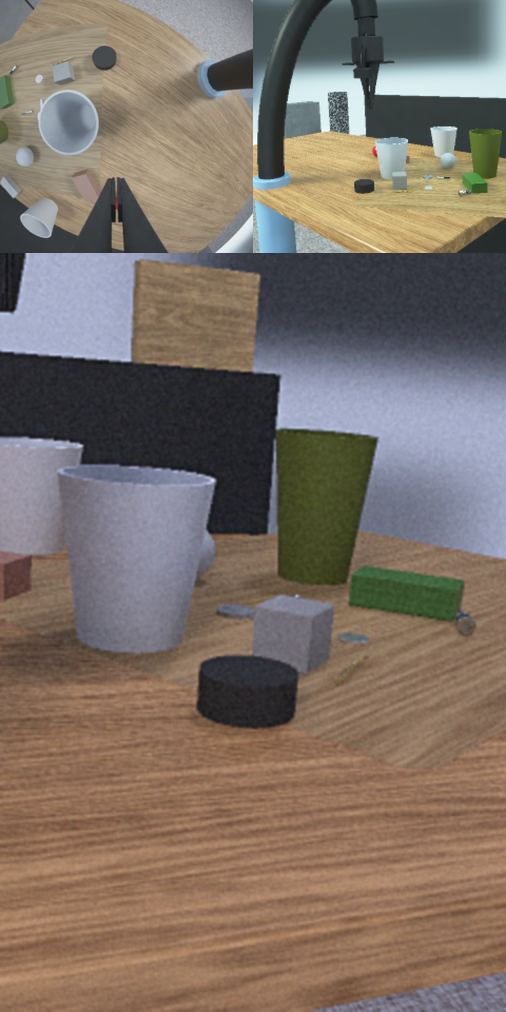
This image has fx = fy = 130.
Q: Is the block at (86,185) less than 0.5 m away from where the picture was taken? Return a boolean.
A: True
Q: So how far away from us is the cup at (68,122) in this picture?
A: About 0.235 m from the camera.
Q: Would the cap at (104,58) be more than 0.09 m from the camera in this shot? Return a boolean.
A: True
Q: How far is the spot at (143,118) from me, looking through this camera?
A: Roughly 0.256 m from the viewpoint.
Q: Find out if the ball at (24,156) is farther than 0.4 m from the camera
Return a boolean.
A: False
